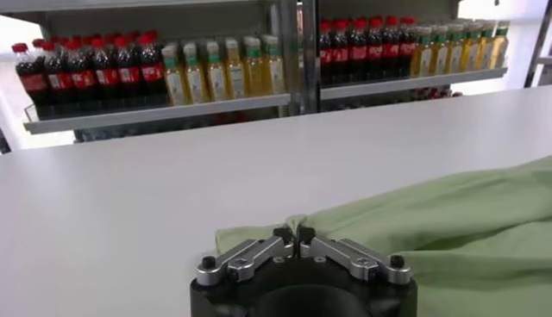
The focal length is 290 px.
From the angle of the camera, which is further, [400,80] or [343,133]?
[400,80]

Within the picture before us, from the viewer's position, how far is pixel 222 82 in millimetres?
1011

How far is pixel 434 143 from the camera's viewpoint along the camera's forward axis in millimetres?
407

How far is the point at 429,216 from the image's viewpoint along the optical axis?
0.831ft

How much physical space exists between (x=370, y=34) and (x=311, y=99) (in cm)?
37.6

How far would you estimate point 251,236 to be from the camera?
26.5cm

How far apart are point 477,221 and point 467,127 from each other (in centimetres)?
26.7

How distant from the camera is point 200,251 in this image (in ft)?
0.784

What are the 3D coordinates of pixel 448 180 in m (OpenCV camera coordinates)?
(0.189, 0.019, 0.310)

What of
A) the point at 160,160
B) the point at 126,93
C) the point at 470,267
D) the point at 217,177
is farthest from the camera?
the point at 126,93

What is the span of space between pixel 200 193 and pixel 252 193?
59mm

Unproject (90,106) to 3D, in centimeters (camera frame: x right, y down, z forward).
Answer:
(-62.9, -19.1, 95.5)

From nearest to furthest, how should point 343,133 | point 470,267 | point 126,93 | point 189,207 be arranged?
1. point 470,267
2. point 189,207
3. point 343,133
4. point 126,93

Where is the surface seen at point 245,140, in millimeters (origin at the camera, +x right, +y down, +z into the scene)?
(-49, -35, 457)

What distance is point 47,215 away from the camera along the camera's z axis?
0.296 meters

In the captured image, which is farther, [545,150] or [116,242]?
[545,150]

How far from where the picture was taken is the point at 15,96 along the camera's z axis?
1.437 metres

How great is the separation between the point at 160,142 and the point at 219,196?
0.702 feet

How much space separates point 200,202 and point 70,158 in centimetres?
26.8

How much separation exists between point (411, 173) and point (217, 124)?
98.8cm

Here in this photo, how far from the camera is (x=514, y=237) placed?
0.829 feet

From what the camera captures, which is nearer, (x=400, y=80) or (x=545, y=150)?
(x=545, y=150)

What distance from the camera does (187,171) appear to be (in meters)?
0.372
